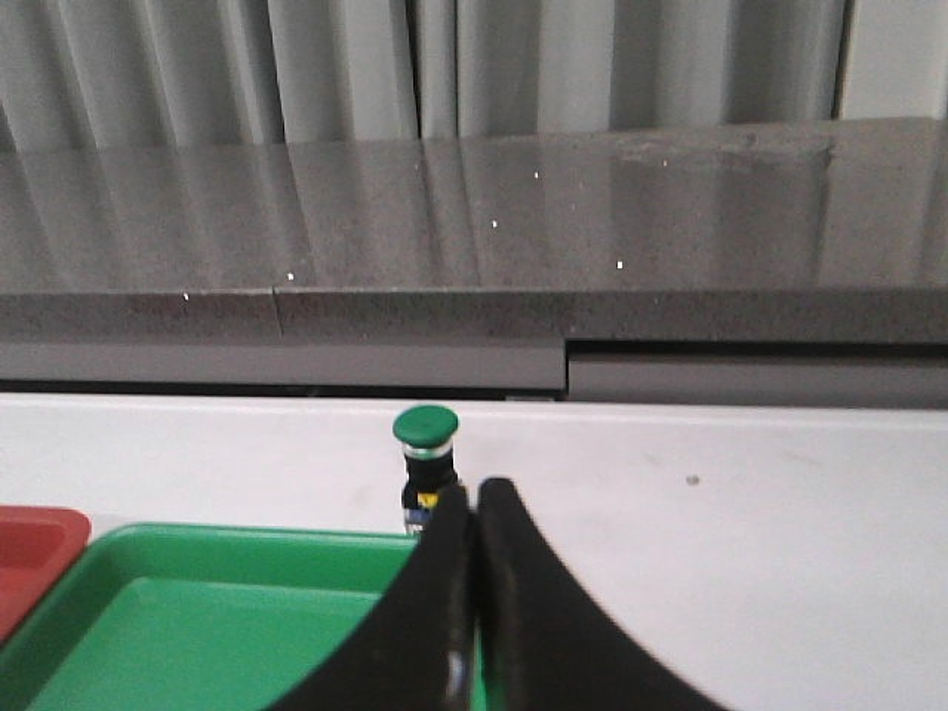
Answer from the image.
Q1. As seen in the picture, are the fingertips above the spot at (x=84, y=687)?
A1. Yes.

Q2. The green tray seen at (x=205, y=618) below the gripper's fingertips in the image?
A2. Yes.

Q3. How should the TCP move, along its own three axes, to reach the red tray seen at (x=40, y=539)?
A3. Left 10.2 inches / down 7.6 inches / forward 10.4 inches.

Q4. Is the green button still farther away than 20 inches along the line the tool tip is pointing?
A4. No.

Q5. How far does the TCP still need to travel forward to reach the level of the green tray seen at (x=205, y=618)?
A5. 8.6 inches.

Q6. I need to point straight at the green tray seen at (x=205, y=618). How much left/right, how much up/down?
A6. Left 5.8 inches / down 8.3 inches.

